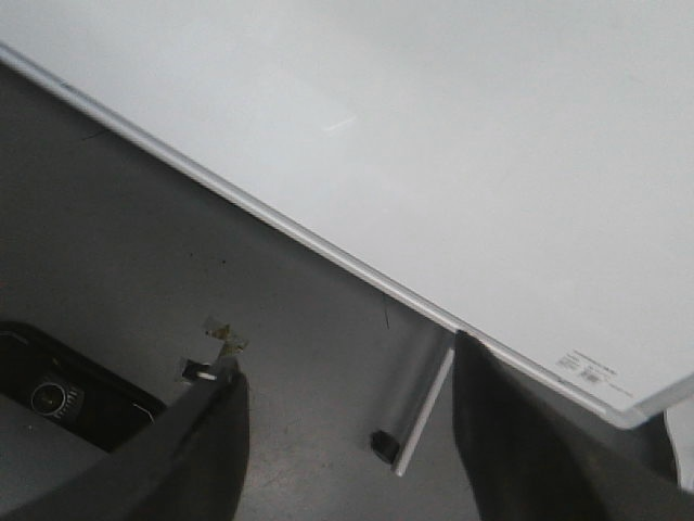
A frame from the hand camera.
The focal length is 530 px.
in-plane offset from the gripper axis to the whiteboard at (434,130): 2.4 inches right and 0.6 inches up
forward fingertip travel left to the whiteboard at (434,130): 11.6 inches
